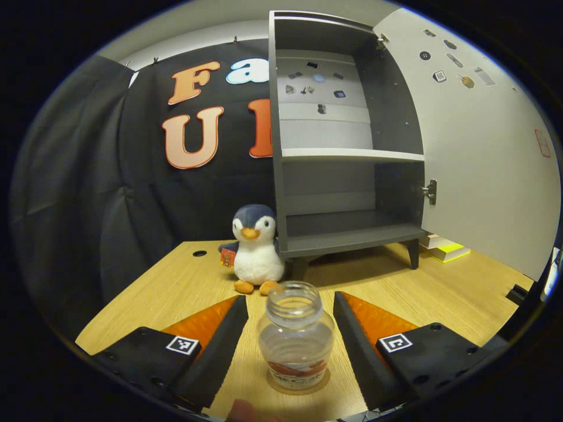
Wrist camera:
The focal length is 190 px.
Is the spot at column 371, row 132 nearer to the camera than the spot at column 312, row 280, or the other way round?
Answer: Should be the spot at column 312, row 280.
Which sits closer to the camera, the spot at column 354, row 304 or the spot at column 199, row 135, in this frame?
Answer: The spot at column 354, row 304, by the look of it.
Tell me how far into the scene the spot at column 221, row 251 sits, measured from the camera.
Answer: 463 millimeters from the camera.
Give me the range from the camera to the spot at column 157, row 250.
Answer: 854 millimeters from the camera.
Judging from the image, how far is the spot at column 312, row 280 from the spot at column 371, row 132?
Answer: Close to 614 millimeters.
If I'm looking through this camera, how far away is the spot at column 231, row 192?
Answer: Roughly 808 millimeters.
How far is the spot at column 354, row 304 from the spot at column 157, row 250?
Answer: ~1052 millimeters
